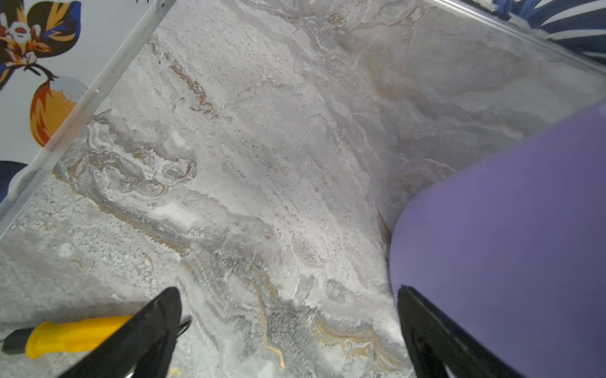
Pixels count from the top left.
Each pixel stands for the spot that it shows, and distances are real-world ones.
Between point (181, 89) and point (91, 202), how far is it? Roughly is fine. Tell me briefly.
From point (91, 202) to point (181, 89) it is 0.11 meters.
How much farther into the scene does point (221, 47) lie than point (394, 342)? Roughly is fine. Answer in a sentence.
In this image, point (221, 47) is behind point (394, 342) by roughly 0.13 meters.
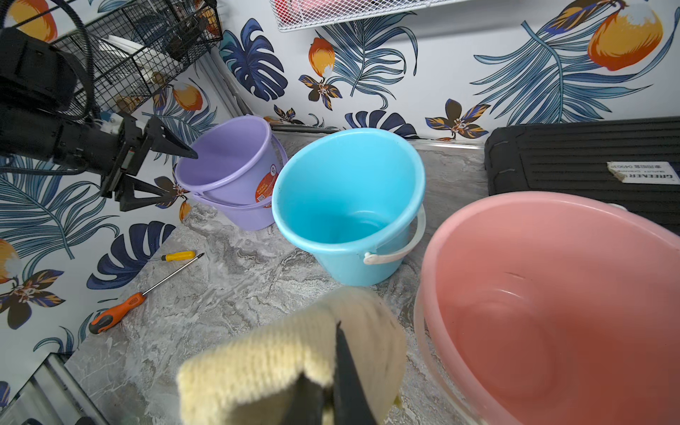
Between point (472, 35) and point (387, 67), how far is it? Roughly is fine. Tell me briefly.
From point (387, 67) to point (472, 35) it is 0.16 meters.
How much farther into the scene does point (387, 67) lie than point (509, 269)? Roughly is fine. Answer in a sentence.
In this image, point (387, 67) is behind point (509, 269) by roughly 0.20 meters.
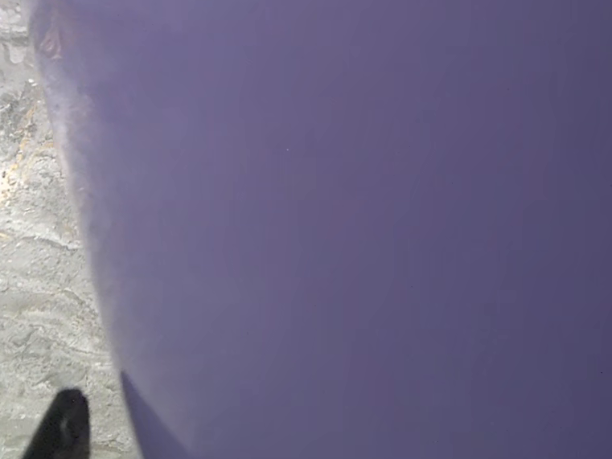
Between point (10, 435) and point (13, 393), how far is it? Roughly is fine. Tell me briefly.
From point (13, 393) to point (10, 435) it is 0.04 meters.
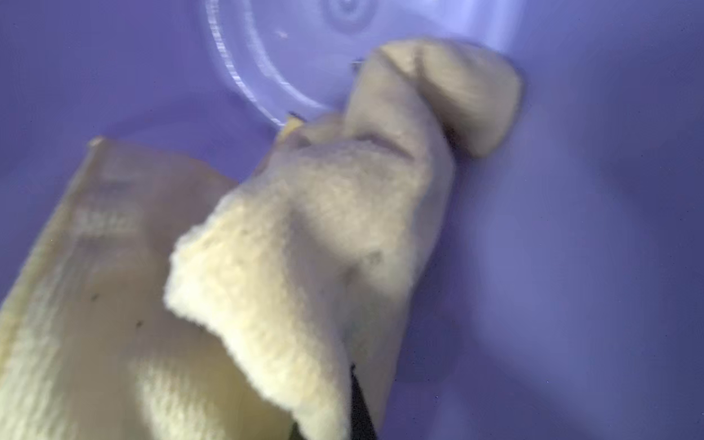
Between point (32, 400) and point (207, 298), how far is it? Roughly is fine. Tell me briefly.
From point (207, 298) to point (32, 400) it is 0.03 meters.
